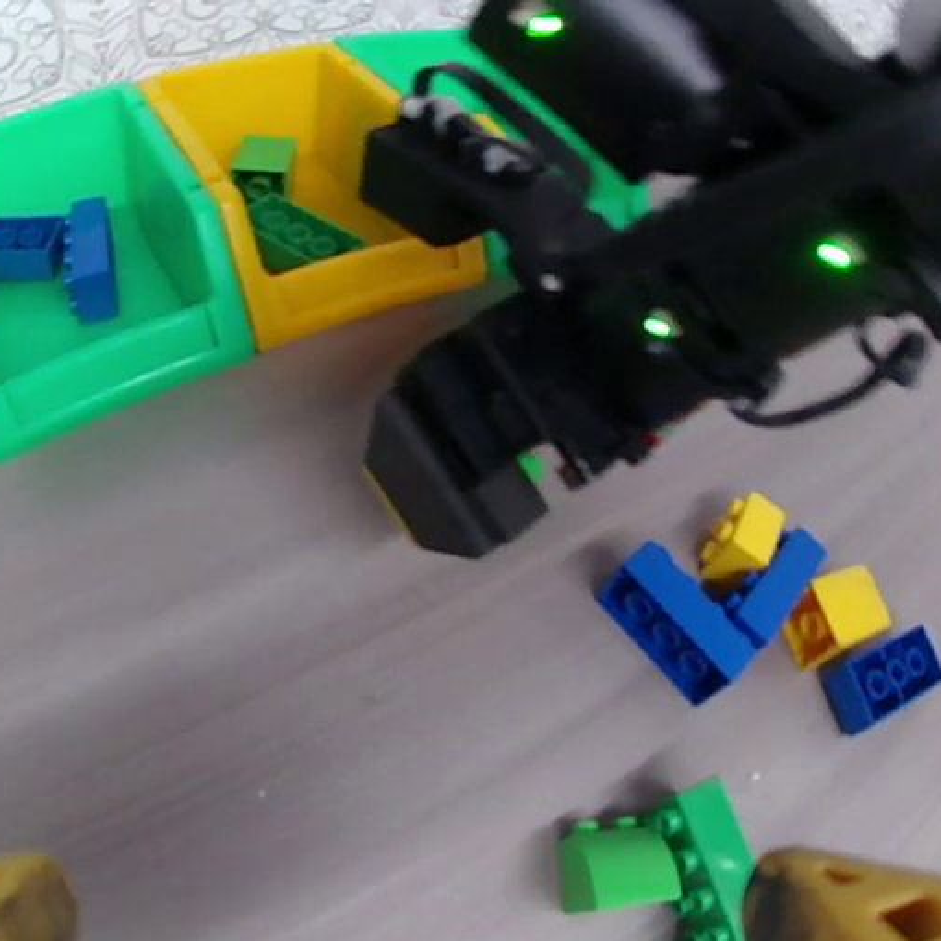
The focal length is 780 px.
Which direction, right or left from the camera's perspective, does the small yellow brick at [842, 609] travel if someone pushes it directly toward the small green block at [617, 866]?
Left.
Hooking the small yellow brick at [842, 609] and towing it rightward across the picture would take it which way, toward the centre or away from the centre?
Away from the centre.
